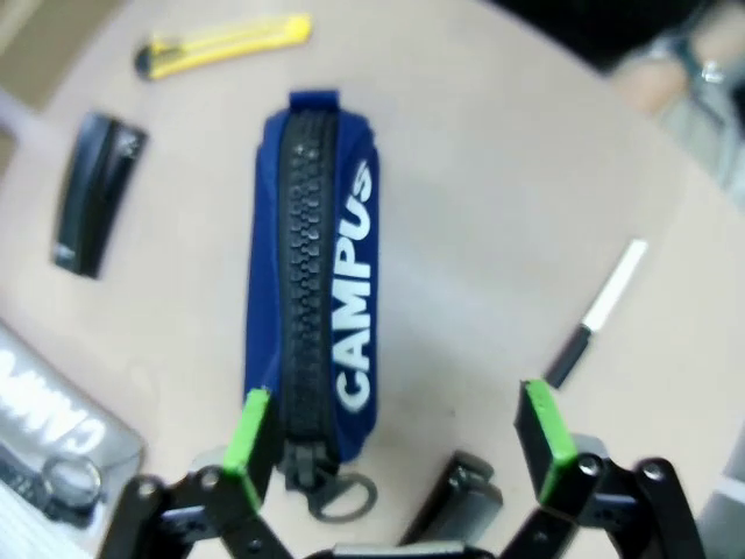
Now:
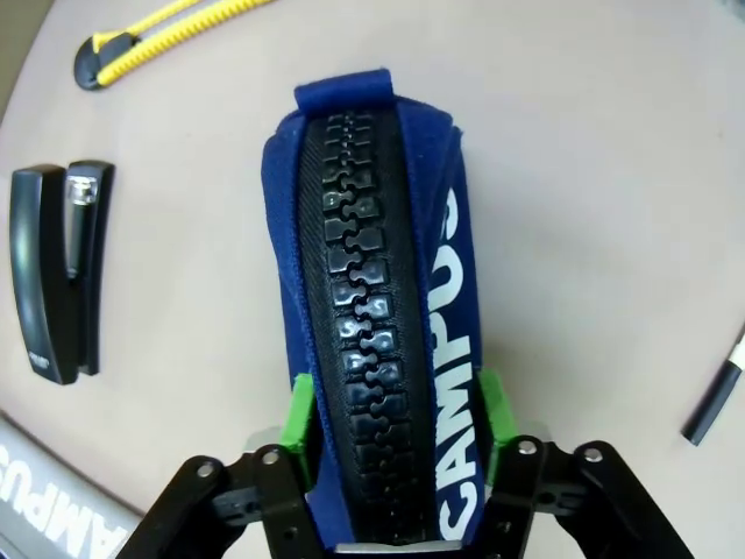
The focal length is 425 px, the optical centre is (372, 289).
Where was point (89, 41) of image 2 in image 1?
[149, 47]
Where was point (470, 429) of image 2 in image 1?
[367, 330]
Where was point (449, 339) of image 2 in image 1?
[356, 260]
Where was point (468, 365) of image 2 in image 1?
[368, 284]
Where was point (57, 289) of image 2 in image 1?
[96, 202]
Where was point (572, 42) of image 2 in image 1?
[466, 96]
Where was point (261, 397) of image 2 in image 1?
[223, 304]
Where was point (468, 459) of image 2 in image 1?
[363, 354]
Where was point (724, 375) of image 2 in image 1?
[579, 334]
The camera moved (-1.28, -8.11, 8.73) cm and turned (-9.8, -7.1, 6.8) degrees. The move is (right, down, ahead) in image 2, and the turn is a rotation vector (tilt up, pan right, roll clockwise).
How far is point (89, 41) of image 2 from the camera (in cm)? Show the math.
Same point in image 1: (149, 47)
Lens distortion: too large to triangulate
Depth by eye ≈ 17.3 cm
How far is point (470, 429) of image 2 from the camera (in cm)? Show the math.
Same point in image 1: (367, 330)
Lens distortion: too large to triangulate
Depth by eye ≈ 17.3 cm
